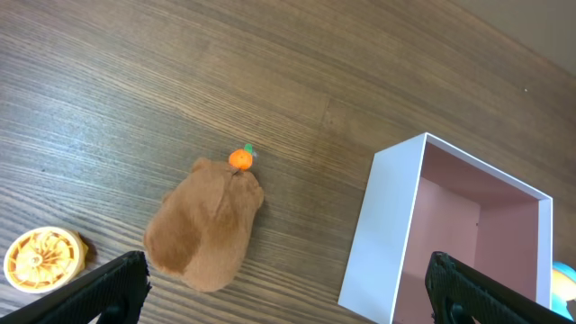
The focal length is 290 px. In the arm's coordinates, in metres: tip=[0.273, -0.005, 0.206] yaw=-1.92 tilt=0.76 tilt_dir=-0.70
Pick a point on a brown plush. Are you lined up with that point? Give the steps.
Brown plush: pixel (196, 235)
Spot straight below the gripper: (230, 248)
Offset right in the image ≈ -0.027 m
Offset up in the image ≈ 0.010 m
Image right, in the arm's axes = (cos(yaw), sin(yaw)) = (cos(-1.92), sin(-1.92)) = (-0.342, -0.940)
Image up, in the arm's axes = (-sin(yaw), cos(yaw)) = (0.940, -0.342)
Move = offset right · image right + offset up · image up = -0.027 · (-0.342, -0.940) + 0.010 · (0.940, -0.342) = (0.019, 0.022) m
New position = tip + move = (0.273, -0.005) + (0.019, 0.022) = (0.292, 0.017) m
Length of the move = √(0.019² + 0.022²) = 0.029 m
Lined up (within 0.02 m)? 0.029 ≥ 0.02, so no
